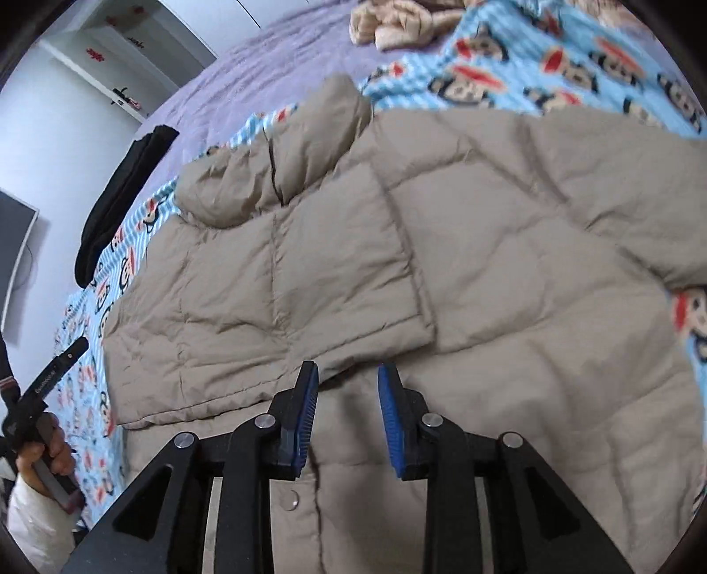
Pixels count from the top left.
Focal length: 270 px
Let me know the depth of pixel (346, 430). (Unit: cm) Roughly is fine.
Depth: 14 centimetres.
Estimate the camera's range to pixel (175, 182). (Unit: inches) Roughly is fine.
Roughly 14 inches.
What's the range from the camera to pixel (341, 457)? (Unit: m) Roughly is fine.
That's 0.14 metres.
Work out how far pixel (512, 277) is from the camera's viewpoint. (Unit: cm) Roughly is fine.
It's 13 centimetres away.
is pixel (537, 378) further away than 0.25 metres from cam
No
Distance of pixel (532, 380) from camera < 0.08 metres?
No
